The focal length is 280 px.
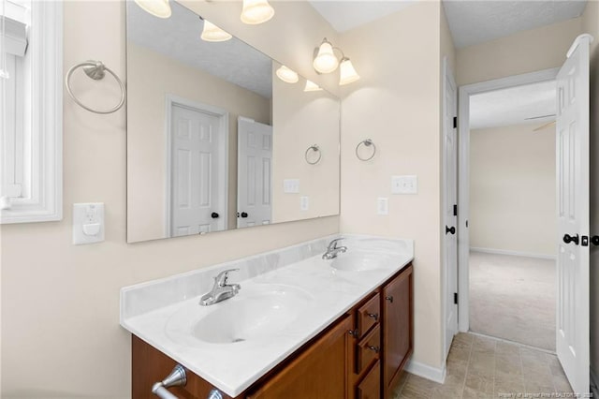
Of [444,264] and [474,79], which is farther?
[474,79]

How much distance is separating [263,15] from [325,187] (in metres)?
1.11

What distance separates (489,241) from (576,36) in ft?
14.4

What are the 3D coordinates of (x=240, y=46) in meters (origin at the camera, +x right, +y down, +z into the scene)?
(-0.29, -0.75, 1.38)

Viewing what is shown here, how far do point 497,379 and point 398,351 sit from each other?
2.64 feet

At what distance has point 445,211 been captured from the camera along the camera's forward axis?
6.54 ft

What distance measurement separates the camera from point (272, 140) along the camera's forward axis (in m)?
1.59

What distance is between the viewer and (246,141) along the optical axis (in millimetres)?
1427

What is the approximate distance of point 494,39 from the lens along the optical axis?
2.40 meters

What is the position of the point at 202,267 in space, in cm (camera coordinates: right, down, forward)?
(-41, 29, 120)

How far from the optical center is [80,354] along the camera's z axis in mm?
852

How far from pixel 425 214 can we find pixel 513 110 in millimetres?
3808

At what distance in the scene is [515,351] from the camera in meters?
2.16

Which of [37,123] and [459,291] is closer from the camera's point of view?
[37,123]

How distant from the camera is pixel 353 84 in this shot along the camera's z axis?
6.97 feet

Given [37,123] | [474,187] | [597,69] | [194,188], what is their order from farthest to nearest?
[474,187] → [597,69] → [194,188] → [37,123]

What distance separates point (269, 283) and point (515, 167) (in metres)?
5.89

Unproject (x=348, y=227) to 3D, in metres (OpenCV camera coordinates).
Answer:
(0.37, 0.21, 2.15)

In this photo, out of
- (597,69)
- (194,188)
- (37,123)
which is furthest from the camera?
(597,69)

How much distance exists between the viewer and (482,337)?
2381 mm

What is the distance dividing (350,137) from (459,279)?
161 cm

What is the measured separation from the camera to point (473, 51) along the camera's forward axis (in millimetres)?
2498

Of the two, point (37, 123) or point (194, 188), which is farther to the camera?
point (194, 188)
